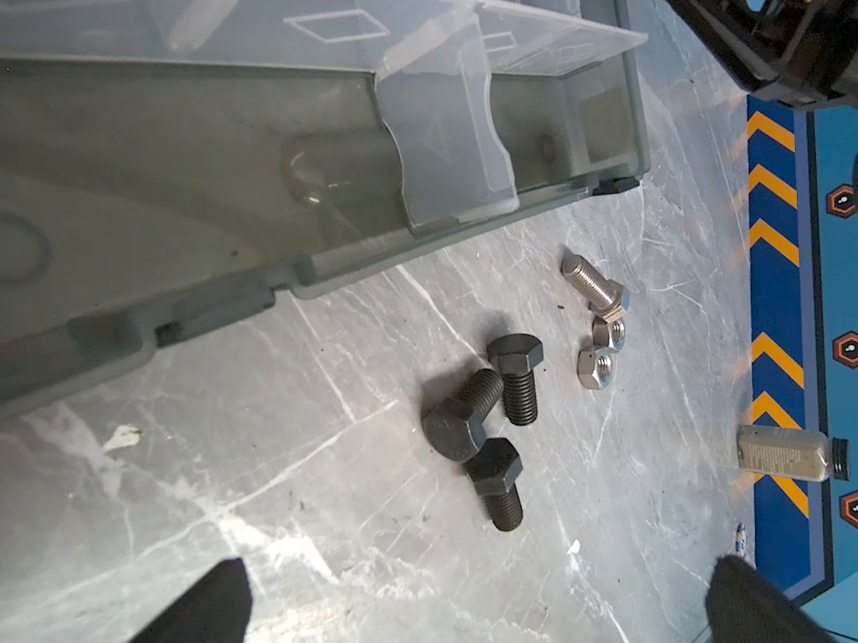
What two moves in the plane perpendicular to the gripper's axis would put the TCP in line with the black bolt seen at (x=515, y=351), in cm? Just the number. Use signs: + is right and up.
(1.9, -3.0)
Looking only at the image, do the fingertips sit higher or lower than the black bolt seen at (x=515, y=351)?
lower
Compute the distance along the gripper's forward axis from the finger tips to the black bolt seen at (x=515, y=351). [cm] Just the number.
13.5
